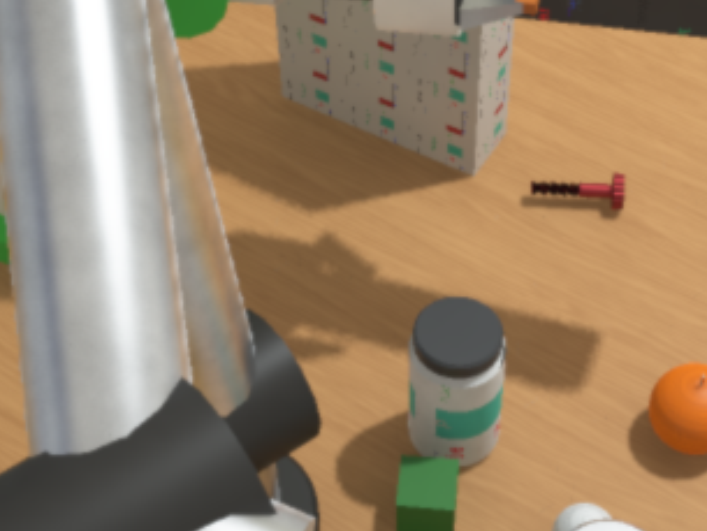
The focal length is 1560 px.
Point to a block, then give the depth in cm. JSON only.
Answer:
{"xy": [427, 497], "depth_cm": 103.7}

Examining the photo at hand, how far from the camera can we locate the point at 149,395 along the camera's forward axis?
2.026ft

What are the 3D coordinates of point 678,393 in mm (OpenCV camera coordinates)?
(219, 86, 1066)

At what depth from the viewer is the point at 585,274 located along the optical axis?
47.27 inches

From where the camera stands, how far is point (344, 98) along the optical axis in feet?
4.216

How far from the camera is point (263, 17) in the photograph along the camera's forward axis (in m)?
1.392

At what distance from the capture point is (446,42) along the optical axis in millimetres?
1172

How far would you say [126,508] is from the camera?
1.939 ft

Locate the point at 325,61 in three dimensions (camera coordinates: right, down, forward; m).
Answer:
(-0.023, -0.165, 1.264)

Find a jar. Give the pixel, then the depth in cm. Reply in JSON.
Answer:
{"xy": [455, 379], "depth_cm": 101.4}

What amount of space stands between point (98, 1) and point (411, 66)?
57.6 centimetres

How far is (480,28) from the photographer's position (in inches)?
44.93

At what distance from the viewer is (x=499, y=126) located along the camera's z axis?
1271mm
